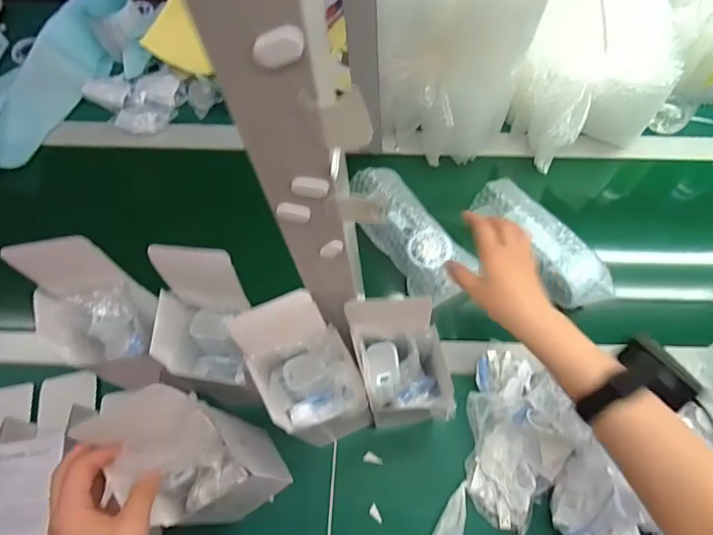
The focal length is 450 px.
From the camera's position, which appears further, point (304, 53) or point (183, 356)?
point (183, 356)

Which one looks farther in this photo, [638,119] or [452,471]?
[638,119]

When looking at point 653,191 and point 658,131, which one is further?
point 653,191

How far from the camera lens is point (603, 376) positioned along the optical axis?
0.338 m

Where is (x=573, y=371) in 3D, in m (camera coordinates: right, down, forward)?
(0.179, 0.085, 0.354)

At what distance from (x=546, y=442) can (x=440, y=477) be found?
12.7 centimetres

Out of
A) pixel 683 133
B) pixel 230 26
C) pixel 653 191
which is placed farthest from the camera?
pixel 653 191

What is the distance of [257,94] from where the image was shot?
0.593 ft

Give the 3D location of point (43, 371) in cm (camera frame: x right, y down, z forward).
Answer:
(-47.1, 16.0, 73.1)

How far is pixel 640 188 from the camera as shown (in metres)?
0.846

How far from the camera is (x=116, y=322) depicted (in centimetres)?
44.4

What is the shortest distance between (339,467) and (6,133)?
68.3 centimetres

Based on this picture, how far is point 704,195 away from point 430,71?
0.581m

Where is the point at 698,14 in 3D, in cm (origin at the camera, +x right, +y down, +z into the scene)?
(49.5, -36.5, 62.9)

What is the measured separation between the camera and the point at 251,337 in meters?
0.380

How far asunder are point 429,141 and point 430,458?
1.435 ft

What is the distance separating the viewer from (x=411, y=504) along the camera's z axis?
501 millimetres

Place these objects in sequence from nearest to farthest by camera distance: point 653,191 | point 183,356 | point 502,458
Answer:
1. point 183,356
2. point 502,458
3. point 653,191

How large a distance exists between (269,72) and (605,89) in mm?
591

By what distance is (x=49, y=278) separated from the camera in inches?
16.61

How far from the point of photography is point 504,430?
502 mm

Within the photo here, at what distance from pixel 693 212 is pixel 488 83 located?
0.520 metres

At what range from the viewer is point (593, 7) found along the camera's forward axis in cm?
65.0
